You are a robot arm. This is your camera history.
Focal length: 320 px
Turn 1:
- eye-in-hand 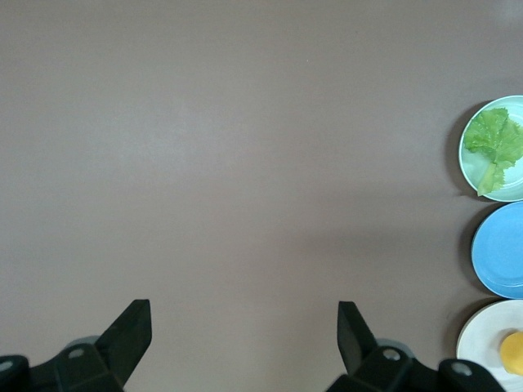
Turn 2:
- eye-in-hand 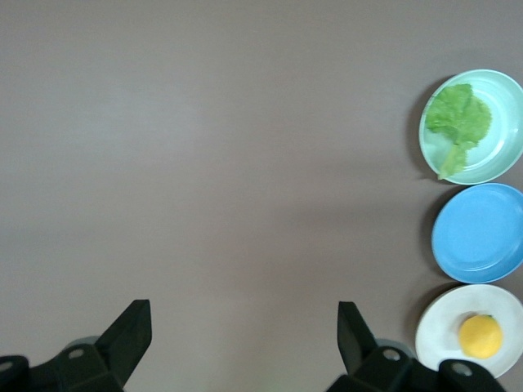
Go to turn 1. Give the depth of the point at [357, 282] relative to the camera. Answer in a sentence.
The point at [357, 282] sits 65.5 cm from the camera.
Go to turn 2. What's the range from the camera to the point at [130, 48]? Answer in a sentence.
Judging by eye, the point at [130, 48] is 53.3 cm from the camera.
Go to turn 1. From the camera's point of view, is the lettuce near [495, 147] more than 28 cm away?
yes
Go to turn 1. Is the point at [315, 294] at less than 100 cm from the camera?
yes
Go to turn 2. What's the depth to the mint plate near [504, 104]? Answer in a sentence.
The picture puts the mint plate near [504, 104] at a depth of 55.4 cm.
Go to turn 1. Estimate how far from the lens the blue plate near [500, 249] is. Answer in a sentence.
The z-distance from the camera to the blue plate near [500, 249] is 63.0 cm.
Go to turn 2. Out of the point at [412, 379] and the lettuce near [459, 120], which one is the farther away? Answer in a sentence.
Checking the point at [412, 379] against the lettuce near [459, 120], the farther from the camera turns out to be the lettuce near [459, 120].
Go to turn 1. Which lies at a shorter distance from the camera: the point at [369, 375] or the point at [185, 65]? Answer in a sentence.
For the point at [369, 375] versus the point at [185, 65], closer to the camera is the point at [369, 375].
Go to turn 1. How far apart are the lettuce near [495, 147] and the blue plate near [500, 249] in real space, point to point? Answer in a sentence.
Measured point to point, the lettuce near [495, 147] and the blue plate near [500, 249] are 20.5 cm apart.
